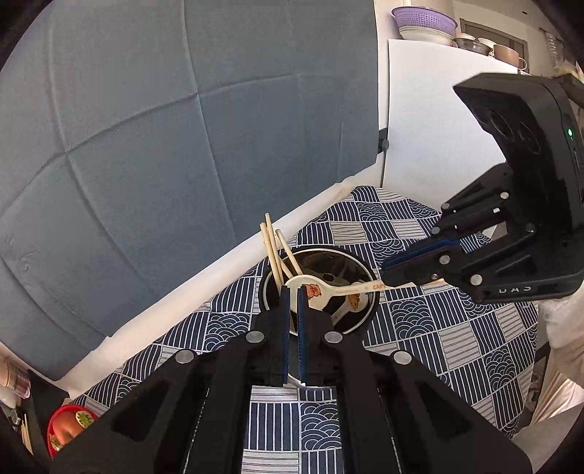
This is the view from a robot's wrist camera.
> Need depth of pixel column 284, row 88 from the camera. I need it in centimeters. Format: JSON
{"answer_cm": 35.4}
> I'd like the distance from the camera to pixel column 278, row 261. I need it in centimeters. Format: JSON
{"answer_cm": 19.3}
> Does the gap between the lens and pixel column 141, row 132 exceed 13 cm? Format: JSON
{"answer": true}
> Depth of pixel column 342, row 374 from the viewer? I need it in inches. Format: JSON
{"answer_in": 2.4}
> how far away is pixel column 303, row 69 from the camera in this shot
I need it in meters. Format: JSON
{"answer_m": 0.357}
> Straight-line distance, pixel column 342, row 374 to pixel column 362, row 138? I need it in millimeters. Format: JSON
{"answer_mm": 682}
